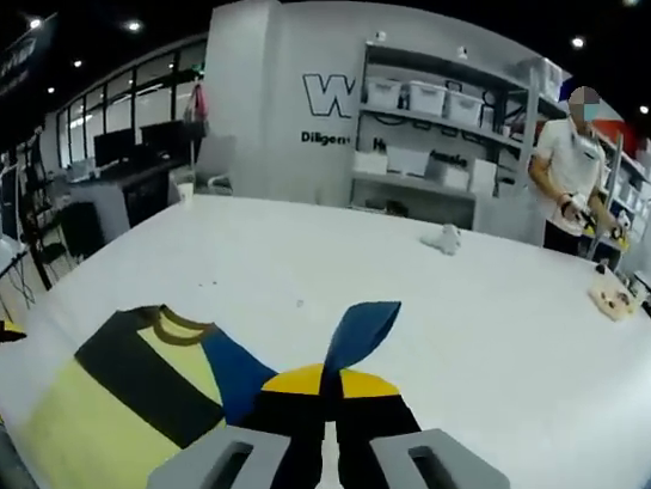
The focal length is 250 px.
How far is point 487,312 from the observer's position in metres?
0.491

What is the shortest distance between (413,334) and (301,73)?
2611 millimetres

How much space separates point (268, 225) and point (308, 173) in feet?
6.299

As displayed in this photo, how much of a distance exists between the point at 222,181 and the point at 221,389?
199.5cm

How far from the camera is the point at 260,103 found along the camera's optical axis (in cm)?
214.3

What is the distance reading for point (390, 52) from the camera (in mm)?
1561

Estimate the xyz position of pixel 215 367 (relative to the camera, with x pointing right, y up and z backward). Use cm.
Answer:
(-16.9, -18.9, -33.0)

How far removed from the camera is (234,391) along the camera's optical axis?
0.981 feet

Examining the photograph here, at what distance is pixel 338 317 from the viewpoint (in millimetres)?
467

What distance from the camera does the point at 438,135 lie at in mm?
2211

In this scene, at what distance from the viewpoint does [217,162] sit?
210.8cm

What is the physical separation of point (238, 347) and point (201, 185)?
224.0 centimetres

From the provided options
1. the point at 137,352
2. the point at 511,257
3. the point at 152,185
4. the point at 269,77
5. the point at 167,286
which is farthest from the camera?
the point at 269,77

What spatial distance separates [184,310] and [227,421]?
0.844ft

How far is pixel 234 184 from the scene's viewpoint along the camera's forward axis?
2.508 meters

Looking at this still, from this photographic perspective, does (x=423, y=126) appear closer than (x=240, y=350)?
No

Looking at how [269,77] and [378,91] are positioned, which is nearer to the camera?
[378,91]

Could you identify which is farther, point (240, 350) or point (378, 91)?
point (378, 91)

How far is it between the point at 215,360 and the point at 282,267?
30.0 centimetres

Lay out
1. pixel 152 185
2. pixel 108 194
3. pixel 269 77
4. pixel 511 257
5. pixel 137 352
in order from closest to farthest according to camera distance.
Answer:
pixel 137 352
pixel 511 257
pixel 108 194
pixel 152 185
pixel 269 77

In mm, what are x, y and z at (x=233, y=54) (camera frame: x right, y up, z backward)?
(-917, 1930, -1895)

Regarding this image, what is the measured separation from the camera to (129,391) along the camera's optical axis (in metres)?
0.247

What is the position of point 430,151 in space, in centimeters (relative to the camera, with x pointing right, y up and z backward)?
(106.6, 95.0, -229.0)
